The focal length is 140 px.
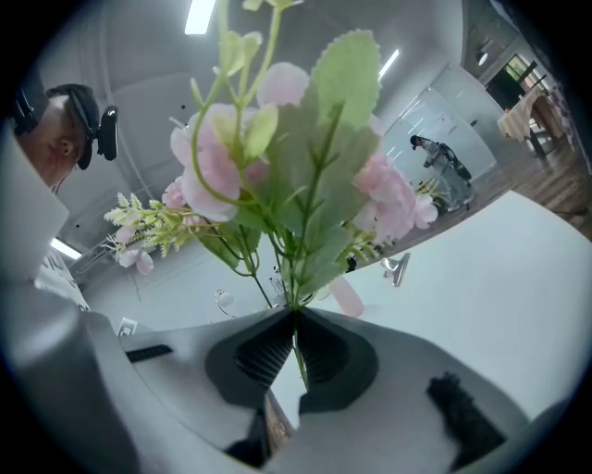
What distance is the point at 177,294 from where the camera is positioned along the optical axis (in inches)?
86.05

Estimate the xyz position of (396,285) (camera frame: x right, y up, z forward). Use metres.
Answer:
(0.281, -0.138, 0.336)

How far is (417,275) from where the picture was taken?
300mm

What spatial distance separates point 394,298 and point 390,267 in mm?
133

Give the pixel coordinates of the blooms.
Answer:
[215, 176]

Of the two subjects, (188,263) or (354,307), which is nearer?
(354,307)

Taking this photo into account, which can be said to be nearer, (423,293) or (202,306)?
(423,293)

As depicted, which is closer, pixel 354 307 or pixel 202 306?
pixel 354 307

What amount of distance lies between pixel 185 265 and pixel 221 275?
843mm

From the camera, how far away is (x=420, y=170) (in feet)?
8.68

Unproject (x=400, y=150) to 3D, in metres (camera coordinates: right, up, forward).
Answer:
(2.710, 2.264, 2.814)

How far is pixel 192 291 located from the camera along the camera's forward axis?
2350 millimetres

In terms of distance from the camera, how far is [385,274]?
17.64 inches

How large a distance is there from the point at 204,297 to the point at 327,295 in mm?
2837

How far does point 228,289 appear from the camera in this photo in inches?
104.18

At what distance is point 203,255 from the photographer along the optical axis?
2.74m

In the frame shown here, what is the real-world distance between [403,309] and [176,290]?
347.7 cm

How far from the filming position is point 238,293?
2675mm
